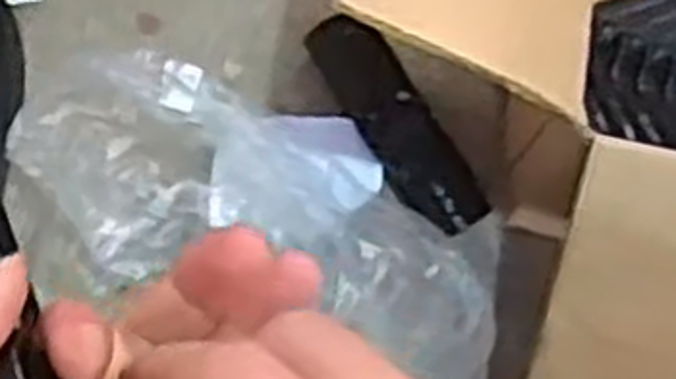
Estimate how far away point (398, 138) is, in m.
0.715
